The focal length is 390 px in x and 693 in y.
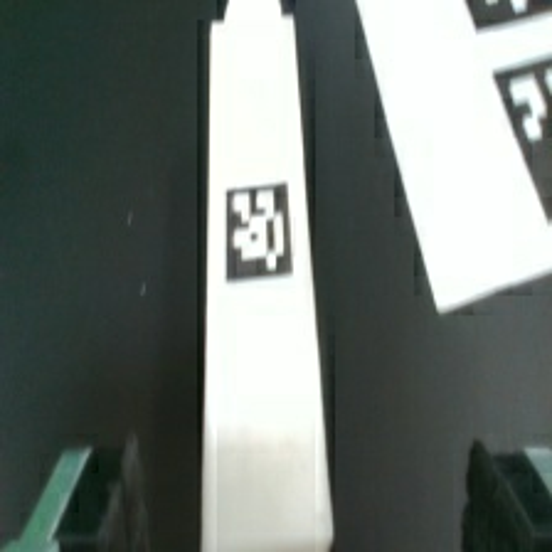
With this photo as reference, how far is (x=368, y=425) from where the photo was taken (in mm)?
131

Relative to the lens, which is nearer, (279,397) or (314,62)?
(279,397)

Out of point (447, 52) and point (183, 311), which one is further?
point (447, 52)

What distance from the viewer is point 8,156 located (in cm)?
16.8

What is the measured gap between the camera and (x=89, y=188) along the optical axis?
16.2 centimetres

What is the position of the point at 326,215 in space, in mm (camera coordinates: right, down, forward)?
(19, -13, 157)

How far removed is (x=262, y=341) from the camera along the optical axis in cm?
10.7

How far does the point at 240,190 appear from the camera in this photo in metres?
0.123

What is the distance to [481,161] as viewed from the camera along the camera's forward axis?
16.4cm

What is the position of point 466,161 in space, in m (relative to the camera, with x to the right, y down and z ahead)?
(0.079, -0.026, 0.164)

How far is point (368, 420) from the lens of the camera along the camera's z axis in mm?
131

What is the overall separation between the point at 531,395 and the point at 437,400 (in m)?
0.032

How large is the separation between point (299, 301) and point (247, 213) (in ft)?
0.078

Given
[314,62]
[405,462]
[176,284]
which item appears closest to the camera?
[405,462]

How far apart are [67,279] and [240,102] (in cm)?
7.7

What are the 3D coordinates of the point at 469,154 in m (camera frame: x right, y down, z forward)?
(0.080, -0.028, 0.165)

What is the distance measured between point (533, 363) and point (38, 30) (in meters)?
0.232

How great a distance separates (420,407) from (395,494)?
1.9 centimetres

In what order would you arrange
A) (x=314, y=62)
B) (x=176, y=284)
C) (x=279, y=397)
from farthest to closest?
(x=314, y=62), (x=176, y=284), (x=279, y=397)

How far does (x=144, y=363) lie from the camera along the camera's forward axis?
138mm

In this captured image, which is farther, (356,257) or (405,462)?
(356,257)

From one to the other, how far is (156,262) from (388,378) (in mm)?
90

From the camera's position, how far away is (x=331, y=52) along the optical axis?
18.5 centimetres
